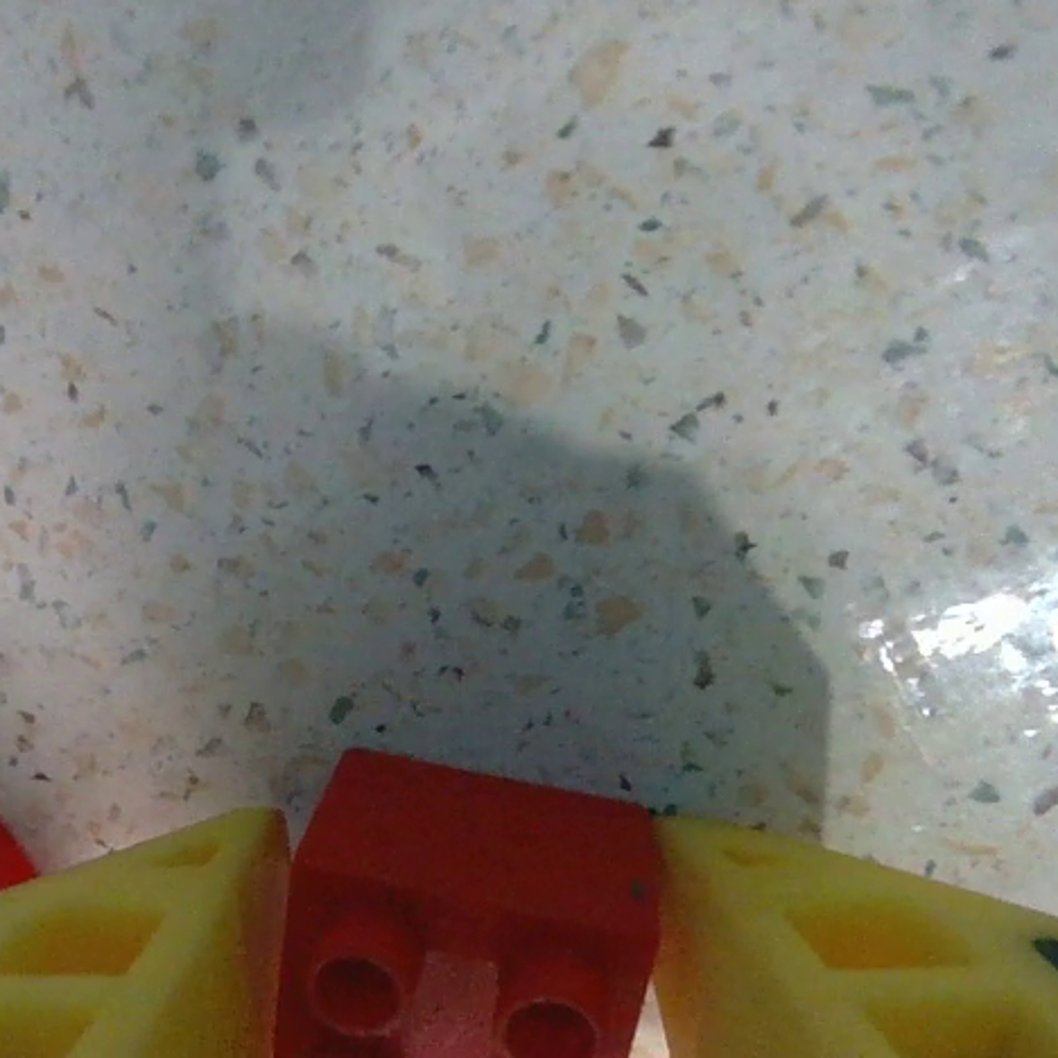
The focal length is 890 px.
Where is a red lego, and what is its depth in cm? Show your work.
Location: (473, 912)
Edge pixels: (289, 901), (656, 932)
Span in the image = √((656 - 289)² + (932 - 901)²) = 368 px
Actual span ≈ 3.1 cm
Distance from the camera = focal length × actual span / span in the image = 890 × 3.1 / 368 = 7.5 cm
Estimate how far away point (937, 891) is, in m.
0.070
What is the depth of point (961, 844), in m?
0.085
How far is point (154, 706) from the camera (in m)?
0.094
